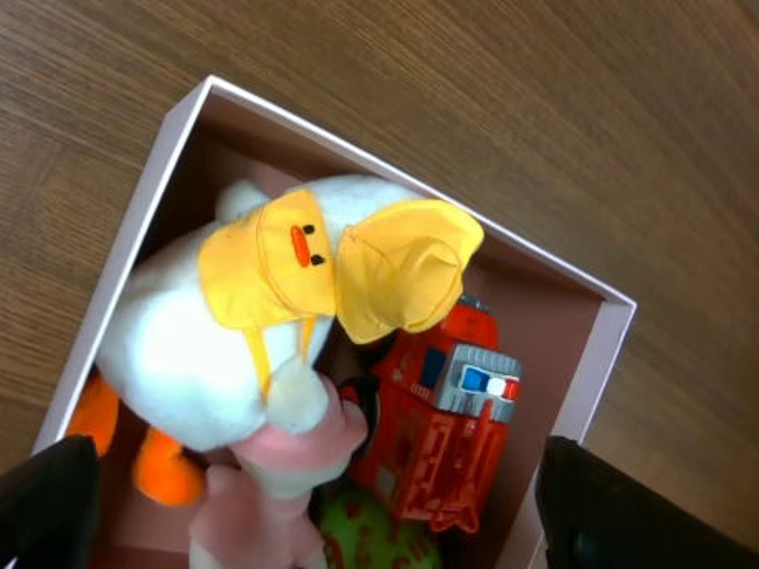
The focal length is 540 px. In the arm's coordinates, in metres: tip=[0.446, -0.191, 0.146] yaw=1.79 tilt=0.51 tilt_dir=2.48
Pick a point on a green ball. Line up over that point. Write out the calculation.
Green ball: at (371, 541)
Spot straight below the gripper: (214, 342)
Offset right in the image ≈ 0.067 m
Offset up in the image ≈ -0.096 m
Image right, in the arm's axes = (cos(yaw), sin(yaw)) = (cos(1.79), sin(1.79)) = (-0.217, 0.976)
Image up, in the arm's axes = (-sin(yaw), cos(yaw)) = (-0.976, -0.217)
Move = offset right × image right + offset up × image up = 0.067 × (-0.217, 0.976) + (-0.096) × (-0.976, -0.217) = (0.079, 0.086) m
Target = tip + move = (0.446, -0.191) + (0.079, 0.086) = (0.525, -0.105) m
Length of the move = √(0.079² + 0.086²) = 0.117 m
Lined up already (within 0.02 m)? 0.117 ≥ 0.02, so no
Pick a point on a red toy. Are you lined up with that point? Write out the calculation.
Red toy: at (440, 404)
Spot straight below the gripper: (214, 342)
Offset right in the image ≈ 0.090 m
Offset up in the image ≈ -0.036 m
Image right, in the arm's axes = (cos(yaw), sin(yaw)) = (cos(1.79), sin(1.79)) = (-0.217, 0.976)
Image up, in the arm's axes = (-sin(yaw), cos(yaw)) = (-0.976, -0.217)
Move = offset right × image right + offset up × image up = 0.090 × (-0.217, 0.976) + (-0.036) × (-0.976, -0.217) = (0.016, 0.096) m
Target = tip + move = (0.446, -0.191) + (0.016, 0.096) = (0.462, -0.095) m
Length of the move = √(0.016² + 0.096²) = 0.097 m
Lined up (within 0.02 m)? 0.097 ≥ 0.02, so no
